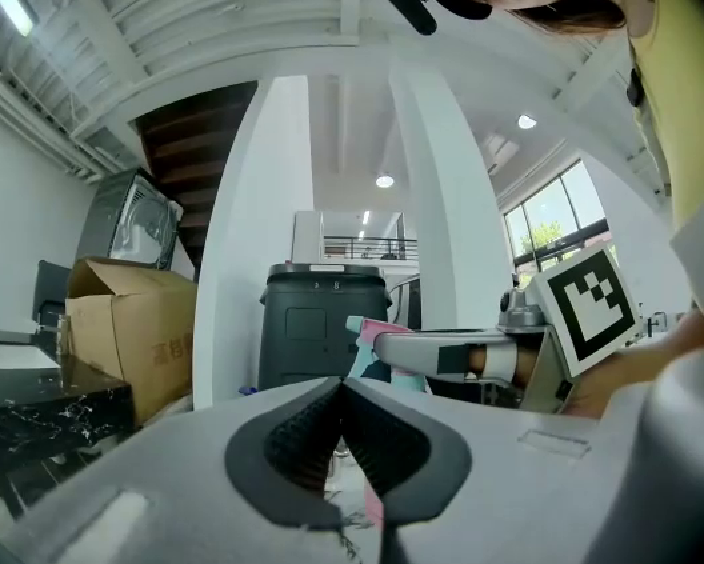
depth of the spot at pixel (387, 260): 593.5 centimetres.
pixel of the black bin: (323, 324)
